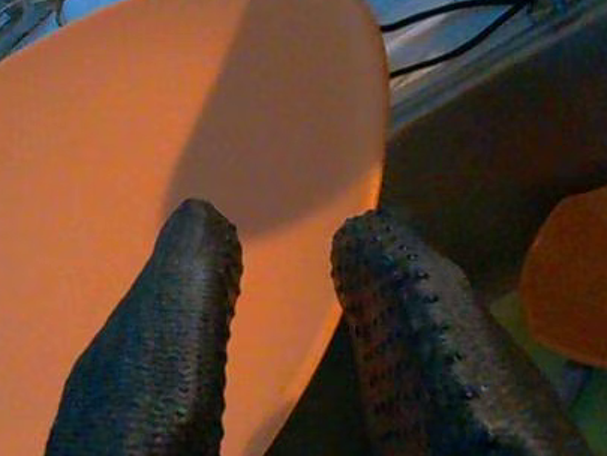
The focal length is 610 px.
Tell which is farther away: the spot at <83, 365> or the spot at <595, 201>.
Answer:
the spot at <595, 201>
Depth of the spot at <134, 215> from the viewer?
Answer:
about 21.7 centimeters
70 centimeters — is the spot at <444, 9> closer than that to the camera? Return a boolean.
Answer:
true
